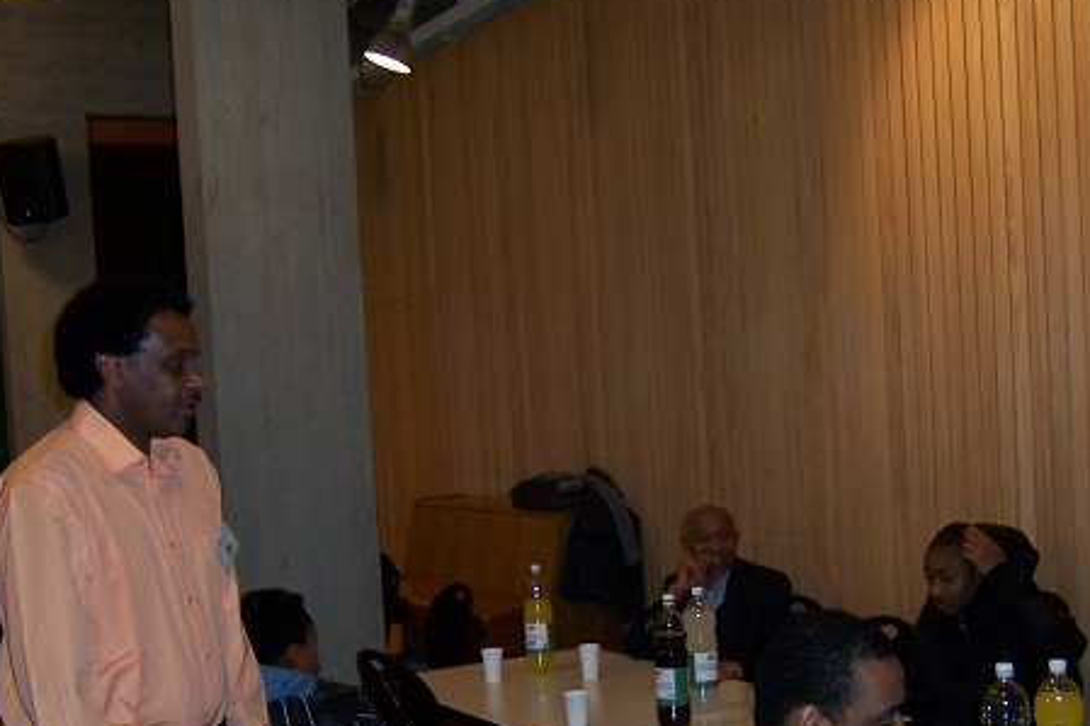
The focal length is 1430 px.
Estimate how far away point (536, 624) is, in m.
4.29
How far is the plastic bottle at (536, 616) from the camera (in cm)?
433.6
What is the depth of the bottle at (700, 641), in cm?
381.1
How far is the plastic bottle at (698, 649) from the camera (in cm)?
381.1
